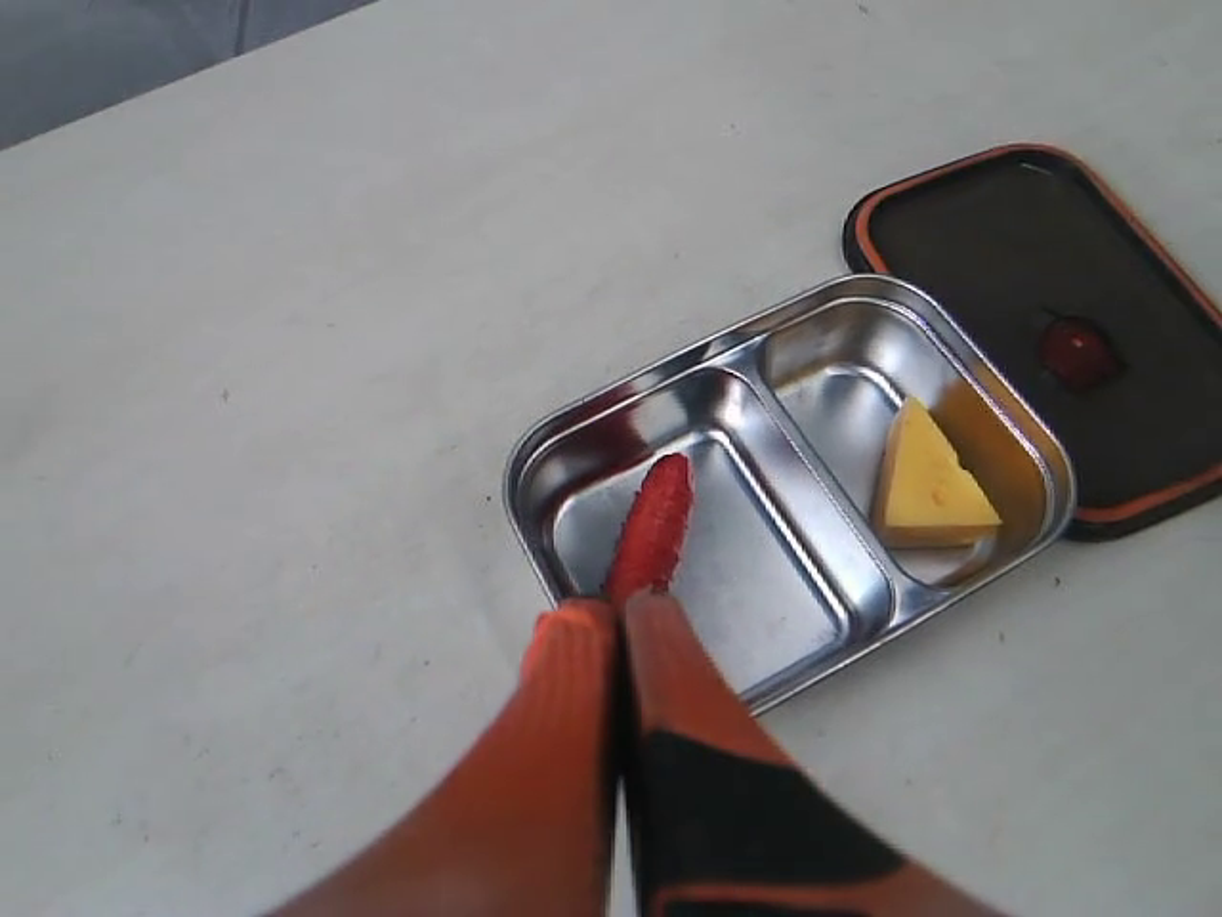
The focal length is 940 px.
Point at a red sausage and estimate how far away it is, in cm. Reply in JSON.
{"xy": [655, 526], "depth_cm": 42.0}
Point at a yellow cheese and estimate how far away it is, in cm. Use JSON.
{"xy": [930, 505], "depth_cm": 41.6}
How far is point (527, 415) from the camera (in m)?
0.481
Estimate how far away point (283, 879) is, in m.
0.382
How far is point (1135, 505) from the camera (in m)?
0.437
